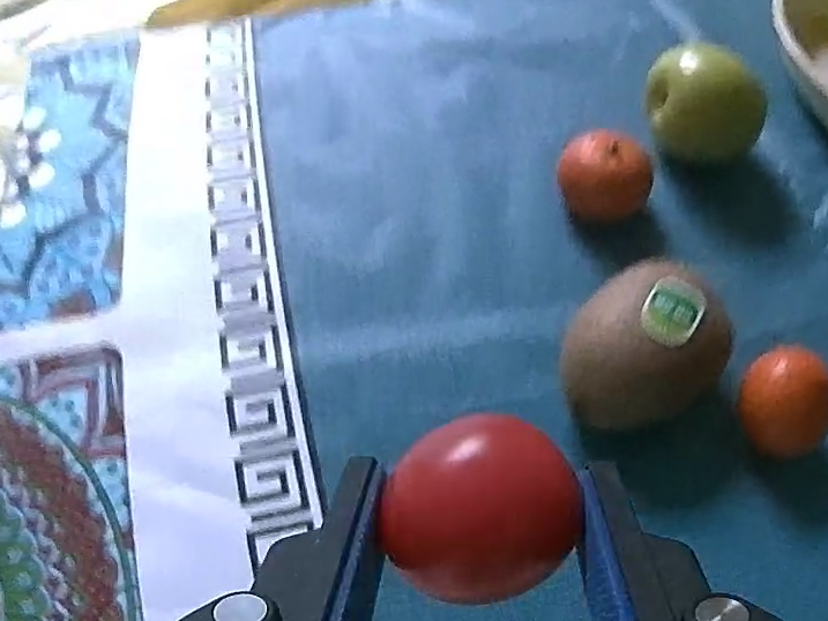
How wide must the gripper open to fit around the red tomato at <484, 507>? 3.2 cm
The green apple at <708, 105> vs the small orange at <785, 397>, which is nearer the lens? The small orange
